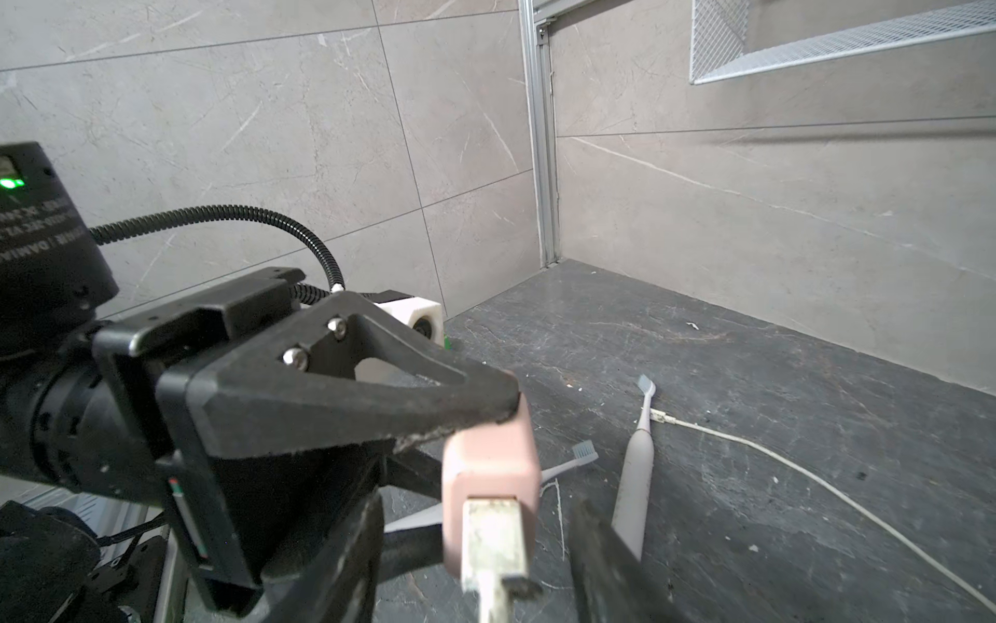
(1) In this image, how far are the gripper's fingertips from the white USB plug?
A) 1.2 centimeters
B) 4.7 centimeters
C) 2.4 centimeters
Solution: A
